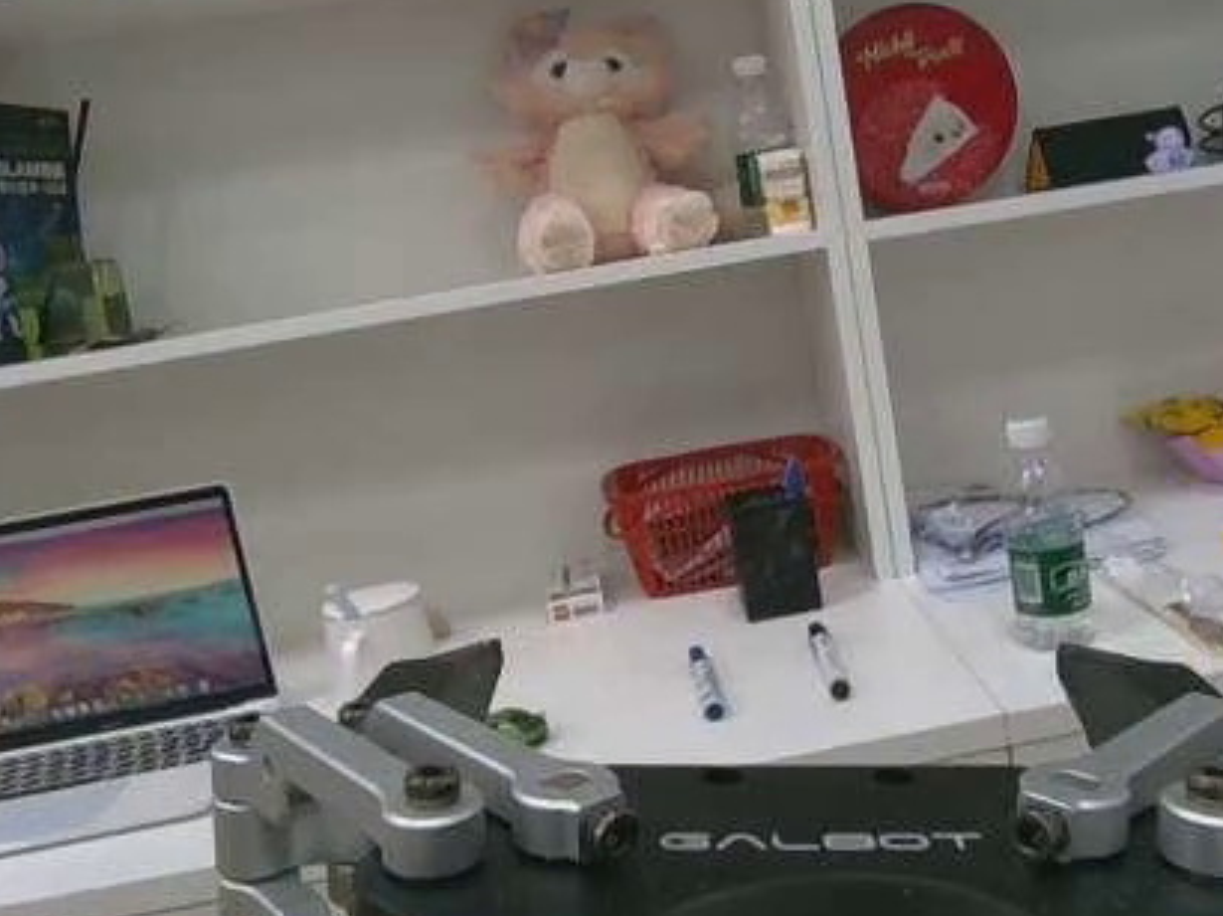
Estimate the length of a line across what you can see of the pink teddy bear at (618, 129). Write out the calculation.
Real size ~ 20.1 cm
Opposite edges: (506, 149), (700, 116)
Size in the image = sqrt((700 - 506)**2 + (149 - 116)**2) = 197 px
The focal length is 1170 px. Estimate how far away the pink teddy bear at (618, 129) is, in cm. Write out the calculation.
Depth = focal length * real size / size in the image = 1170 * 20.1 / 197 = 119.4 cm
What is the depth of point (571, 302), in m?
1.314
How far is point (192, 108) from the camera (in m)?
1.257
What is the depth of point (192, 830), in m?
0.825
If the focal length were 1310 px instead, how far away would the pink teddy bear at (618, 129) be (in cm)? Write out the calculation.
Depth = focal length * real size / size in the image = 1310 * 20.1 / 197 = 133.7 cm
